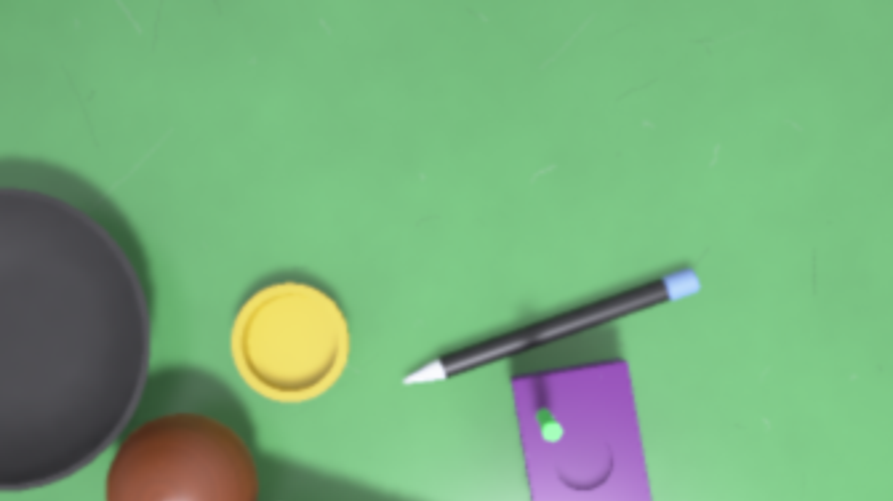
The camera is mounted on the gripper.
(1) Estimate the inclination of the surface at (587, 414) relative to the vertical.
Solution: 90 degrees
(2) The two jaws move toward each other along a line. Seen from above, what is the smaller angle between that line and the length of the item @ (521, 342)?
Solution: 18 degrees
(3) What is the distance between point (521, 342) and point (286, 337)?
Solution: 10.2 cm
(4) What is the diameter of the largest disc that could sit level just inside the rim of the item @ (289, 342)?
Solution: 4.2 cm
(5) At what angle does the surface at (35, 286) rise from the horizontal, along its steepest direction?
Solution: 0 degrees
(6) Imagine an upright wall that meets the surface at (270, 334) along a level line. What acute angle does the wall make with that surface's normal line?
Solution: 0 degrees
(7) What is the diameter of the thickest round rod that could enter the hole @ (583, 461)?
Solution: 2.4 cm
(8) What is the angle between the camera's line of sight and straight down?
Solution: 4 degrees
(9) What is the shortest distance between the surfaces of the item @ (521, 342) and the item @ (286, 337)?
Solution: 2.6 cm
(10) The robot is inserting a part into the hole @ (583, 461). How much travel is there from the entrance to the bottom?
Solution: 0.4 cm
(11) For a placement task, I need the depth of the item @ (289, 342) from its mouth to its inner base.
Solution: 1.0 cm
